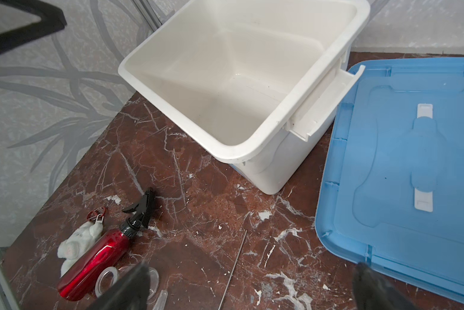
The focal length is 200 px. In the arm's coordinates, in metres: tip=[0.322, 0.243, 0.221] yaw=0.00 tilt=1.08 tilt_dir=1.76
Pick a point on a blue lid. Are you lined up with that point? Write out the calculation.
Blue lid: at (430, 205)
Spot straight below the gripper: (299, 288)
Gap right in the picture ~ 0.175 m
Gap up in the picture ~ 0.079 m
Picture right, in the arm's axes = (cos(yaw), sin(yaw)) = (cos(0.00), sin(0.00)) = (1.000, 0.000)
Picture up, in the arm's axes = (-sin(yaw), cos(yaw)) = (0.000, 1.000)
Move = gap right * picture right + gap up * picture up = 0.175 * (1.000, 0.000) + 0.079 * (0.000, 1.000) = (0.175, 0.079) m
Target = tip + move = (0.322, 0.243) + (0.175, 0.079) = (0.497, 0.322) m
Length of the move = sqrt(0.175**2 + 0.079**2) = 0.192 m
Lined up (within 0.02 m)? 0.192 >= 0.02, so no
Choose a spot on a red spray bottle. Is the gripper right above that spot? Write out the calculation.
Red spray bottle: at (77, 283)
Spot straight below the gripper: (299, 288)
Gap right in the picture ~ -0.353 m
Gap up in the picture ~ 0.010 m
Picture right, in the arm's axes = (cos(yaw), sin(yaw)) = (cos(0.00), sin(0.00)) = (1.000, 0.000)
Picture up, in the arm's axes = (-sin(yaw), cos(yaw)) = (0.000, 1.000)
Move = gap right * picture right + gap up * picture up = -0.353 * (1.000, 0.000) + 0.010 * (0.000, 1.000) = (-0.353, 0.010) m
Target = tip + move = (0.322, 0.243) + (-0.353, 0.010) = (-0.031, 0.253) m
Length of the move = sqrt((-0.353)**2 + 0.010**2) = 0.353 m
Lined up (within 0.02 m)? 0.353 >= 0.02, so no
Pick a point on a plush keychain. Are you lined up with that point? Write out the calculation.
Plush keychain: at (85, 235)
Spot straight below the gripper: (299, 288)
Gap right in the picture ~ -0.372 m
Gap up in the picture ~ 0.082 m
Picture right, in the arm's axes = (cos(yaw), sin(yaw)) = (cos(0.00), sin(0.00)) = (1.000, 0.000)
Picture up, in the arm's axes = (-sin(yaw), cos(yaw)) = (0.000, 1.000)
Move = gap right * picture right + gap up * picture up = -0.372 * (1.000, 0.000) + 0.082 * (0.000, 1.000) = (-0.372, 0.082) m
Target = tip + move = (0.322, 0.243) + (-0.372, 0.082) = (-0.050, 0.325) m
Length of the move = sqrt((-0.372)**2 + 0.082**2) = 0.381 m
Lined up (within 0.02 m)? 0.381 >= 0.02, so no
